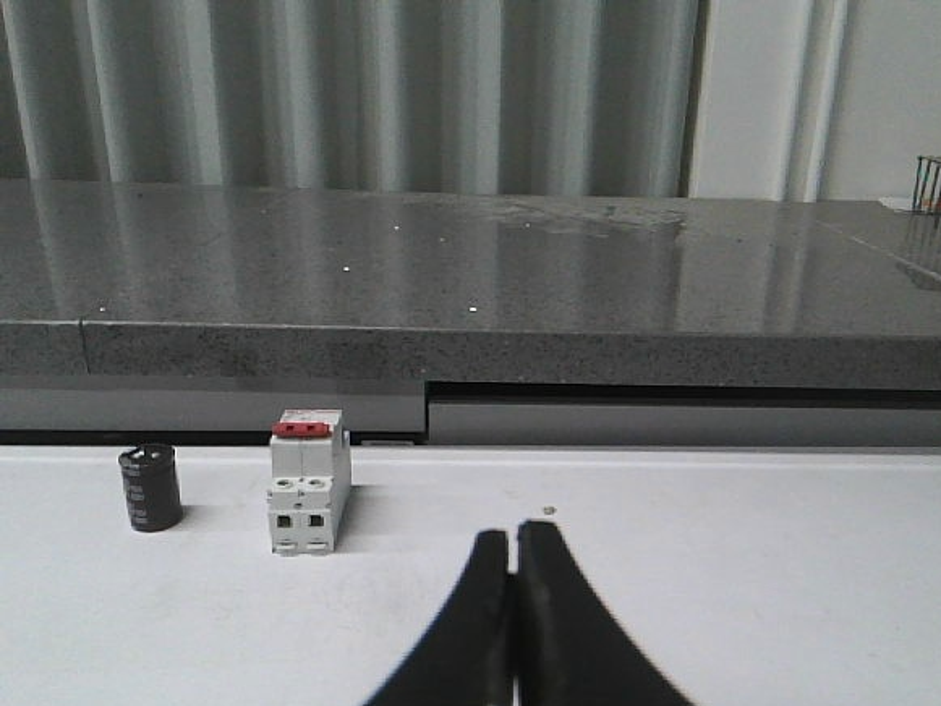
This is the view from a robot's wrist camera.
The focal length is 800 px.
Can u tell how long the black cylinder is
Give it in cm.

5.3 cm

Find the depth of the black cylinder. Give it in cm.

47.1 cm

